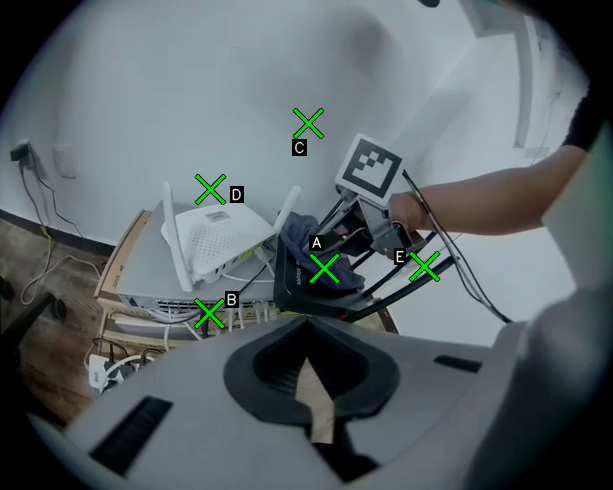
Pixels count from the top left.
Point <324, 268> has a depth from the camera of 226mm.
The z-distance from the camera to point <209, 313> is 185mm.
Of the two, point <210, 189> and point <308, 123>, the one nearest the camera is point <308, 123>.
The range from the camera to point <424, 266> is 601mm.
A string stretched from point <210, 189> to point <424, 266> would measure 911mm.
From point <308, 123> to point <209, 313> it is 405mm.
